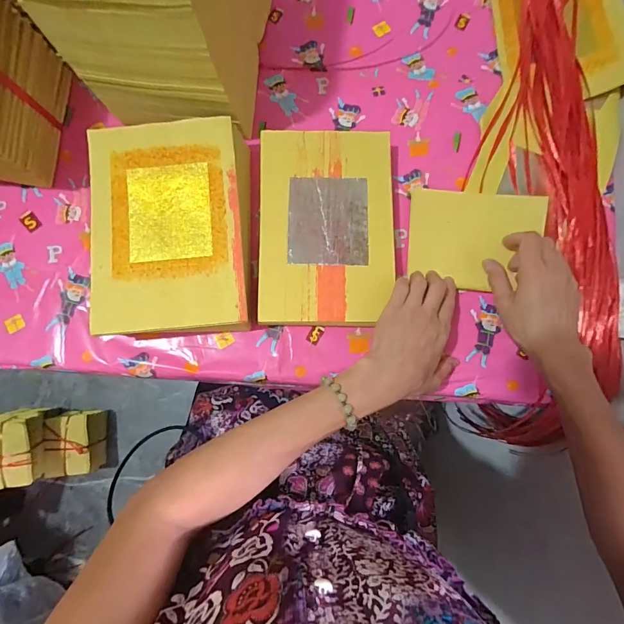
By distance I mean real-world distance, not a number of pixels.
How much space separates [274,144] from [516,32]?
0.36m

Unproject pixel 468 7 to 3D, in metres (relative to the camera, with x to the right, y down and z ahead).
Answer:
(0.213, -0.413, 0.496)

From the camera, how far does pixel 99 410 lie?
112.2 cm

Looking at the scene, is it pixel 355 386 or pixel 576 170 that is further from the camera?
pixel 576 170

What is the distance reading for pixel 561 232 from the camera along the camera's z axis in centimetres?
43.5

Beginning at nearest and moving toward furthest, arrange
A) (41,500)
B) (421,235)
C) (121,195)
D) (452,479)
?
(121,195) → (421,235) → (452,479) → (41,500)

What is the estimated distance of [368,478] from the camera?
1.466 feet

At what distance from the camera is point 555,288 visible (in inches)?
14.17

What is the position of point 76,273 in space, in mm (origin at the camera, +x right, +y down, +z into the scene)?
(-284, -46, 441)

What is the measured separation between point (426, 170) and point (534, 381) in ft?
0.94

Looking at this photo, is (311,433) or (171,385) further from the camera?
(171,385)

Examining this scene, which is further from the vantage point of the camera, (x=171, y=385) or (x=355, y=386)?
(x=171, y=385)

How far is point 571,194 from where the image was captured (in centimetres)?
43.1

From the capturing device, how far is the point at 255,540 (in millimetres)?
279

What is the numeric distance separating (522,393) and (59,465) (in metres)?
1.16

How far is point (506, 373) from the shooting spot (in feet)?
1.40

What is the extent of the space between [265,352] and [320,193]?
0.20 metres

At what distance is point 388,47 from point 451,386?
0.45m

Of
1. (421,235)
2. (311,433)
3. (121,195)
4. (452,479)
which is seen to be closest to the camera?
(311,433)

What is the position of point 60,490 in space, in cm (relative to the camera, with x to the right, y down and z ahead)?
(-76.8, 54.3, 111.4)

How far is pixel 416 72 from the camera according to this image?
483 mm

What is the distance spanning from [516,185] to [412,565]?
0.44 meters

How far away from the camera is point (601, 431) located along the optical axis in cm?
32.2
